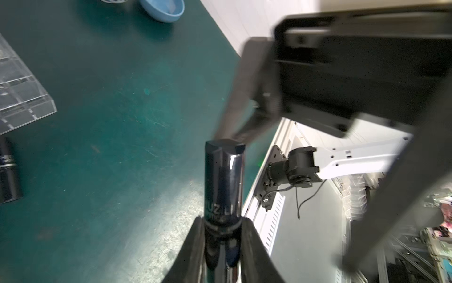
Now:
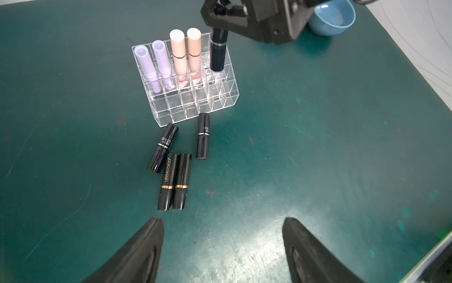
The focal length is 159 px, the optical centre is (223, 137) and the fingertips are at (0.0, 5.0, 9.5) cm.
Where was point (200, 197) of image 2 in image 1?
[28, 248]
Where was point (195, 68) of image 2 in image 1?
out of view
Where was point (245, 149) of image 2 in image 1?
[90, 161]
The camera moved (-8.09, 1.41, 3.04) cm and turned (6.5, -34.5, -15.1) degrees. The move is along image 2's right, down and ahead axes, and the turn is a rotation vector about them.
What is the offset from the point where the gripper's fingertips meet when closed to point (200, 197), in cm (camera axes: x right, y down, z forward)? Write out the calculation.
In image 1: (28, 248)
Lens distortion: small
Without the rotation = (28, 248) rotated by (-6.5, 34.5, 15.1) degrees = (157, 200)
Parallax in x = 157 - 200 = -43 px
Pixels from centre = 157 - 223 = -66 px
Depth = (focal length · move right - pixels from centre · move ahead) / parallax = (159 · (-8.09) - (-66) · 3.04) / (-43) = (-1286.31 - (-200.64)) / (-43) = -1085.67 / (-43) = 25.2 cm
Right of the camera ≈ -3.6 cm
Down from the camera ≈ 9.0 cm
From the fingertips = (right, down, depth) - fingertips = (-3.6, 9.0, 25.2) - (0.0, 5.0, 9.5) = (-3.6, 4.0, 15.7) cm
Between the fingers? no
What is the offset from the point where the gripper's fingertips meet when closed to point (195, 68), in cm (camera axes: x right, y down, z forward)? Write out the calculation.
In image 1: out of view, so can't triangulate
Depth ≈ 22.0 cm
Right of the camera ≈ -3.8 cm
Down from the camera ≈ -9.0 cm
From the fingertips = (right, down, depth) - fingertips = (-3.8, -9.0, 22.0) - (0.0, 5.0, 9.5) = (-3.8, -14.0, 12.5) cm
Between the fingers? no
